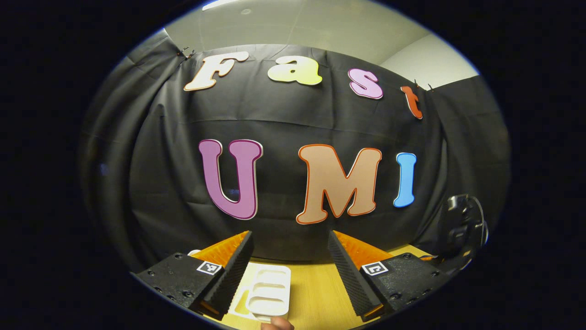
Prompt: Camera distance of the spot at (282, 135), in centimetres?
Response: From the viewpoint of this photo, the spot at (282, 135) is 49.7 cm away.

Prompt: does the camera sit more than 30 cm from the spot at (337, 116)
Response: Yes.

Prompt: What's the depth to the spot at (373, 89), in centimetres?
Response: In camera coordinates, the spot at (373, 89) has a depth of 55.4 cm.

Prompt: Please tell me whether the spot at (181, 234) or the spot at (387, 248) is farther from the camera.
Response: From the camera's viewpoint, the farther of the spot at (181, 234) and the spot at (387, 248) is the spot at (387, 248).

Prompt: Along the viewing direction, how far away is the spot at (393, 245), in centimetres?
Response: From the look of it, the spot at (393, 245) is 53.2 cm from the camera.

